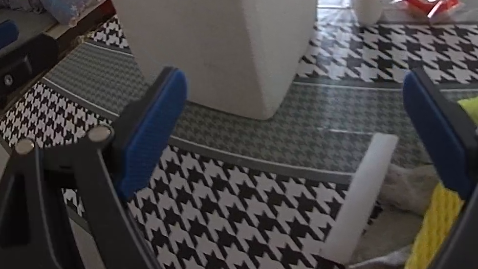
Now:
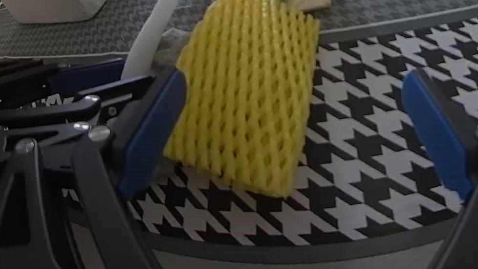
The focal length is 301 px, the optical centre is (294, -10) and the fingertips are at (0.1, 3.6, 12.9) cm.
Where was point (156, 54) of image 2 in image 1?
[382, 188]
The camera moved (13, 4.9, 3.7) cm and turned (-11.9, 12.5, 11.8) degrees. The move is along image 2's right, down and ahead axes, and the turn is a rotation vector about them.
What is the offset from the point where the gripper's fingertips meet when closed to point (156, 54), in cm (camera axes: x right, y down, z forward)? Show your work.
In image 1: (382, 188)
Lens distortion: too large to triangulate
Depth by eye ≈ 16.7 cm
Right of the camera ≈ -8.4 cm
Down from the camera ≈ 3.9 cm
From the fingertips = (right, down, depth) − fingertips = (-8.4, 3.9, 16.7) − (0.1, 3.6, 12.9) = (-8.5, 0.3, 3.8) cm
Would closing now pinch that exact spot? no
